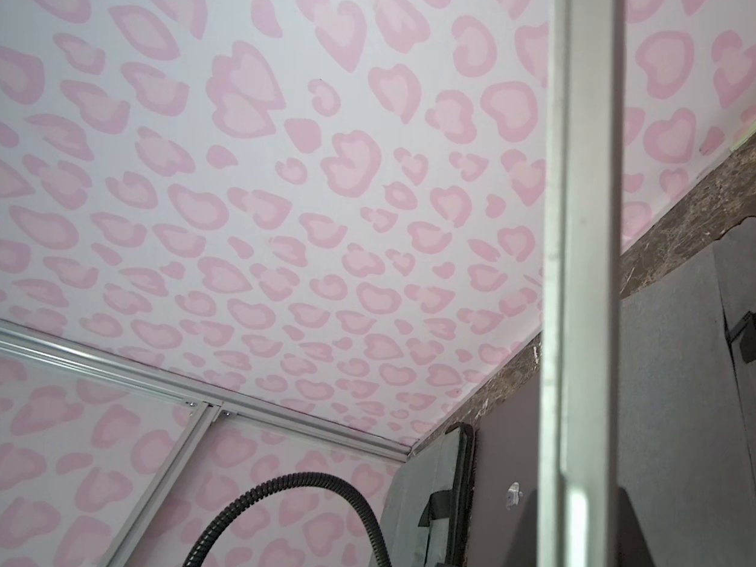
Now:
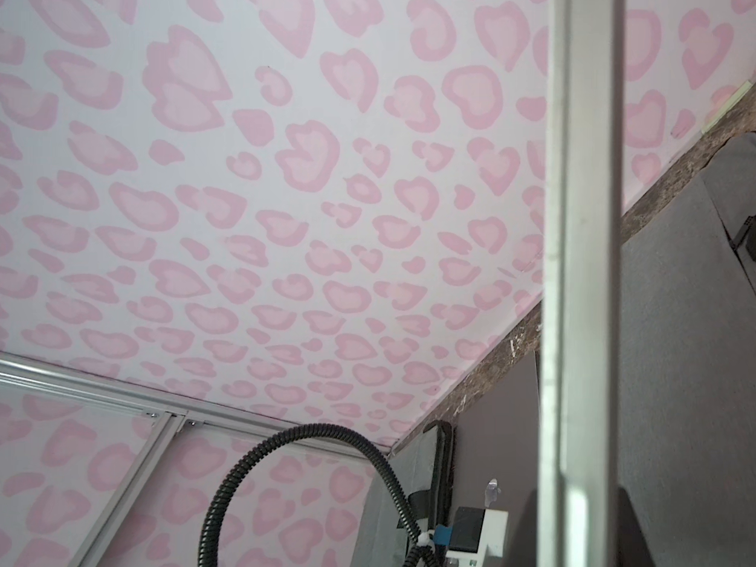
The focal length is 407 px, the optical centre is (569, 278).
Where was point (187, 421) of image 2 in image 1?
[221, 412]
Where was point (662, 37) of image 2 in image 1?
[694, 57]
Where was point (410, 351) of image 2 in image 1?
[435, 353]
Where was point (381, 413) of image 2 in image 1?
[404, 413]
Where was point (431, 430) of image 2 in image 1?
[453, 432]
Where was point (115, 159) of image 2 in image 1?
[175, 162]
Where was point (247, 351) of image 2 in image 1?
[281, 347]
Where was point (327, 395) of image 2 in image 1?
[353, 393]
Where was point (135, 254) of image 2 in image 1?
[186, 251]
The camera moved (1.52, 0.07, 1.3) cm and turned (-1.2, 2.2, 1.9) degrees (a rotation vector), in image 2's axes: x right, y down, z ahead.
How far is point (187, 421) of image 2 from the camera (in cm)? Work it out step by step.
In image 1: (221, 412)
Lens distortion: small, but non-square pixels can throw off triangulation
Estimated depth ≈ 76.8 cm
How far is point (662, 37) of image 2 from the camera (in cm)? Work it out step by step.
In image 1: (694, 57)
Lens distortion: small, but non-square pixels can throw off triangulation
Estimated depth ≈ 47.5 cm
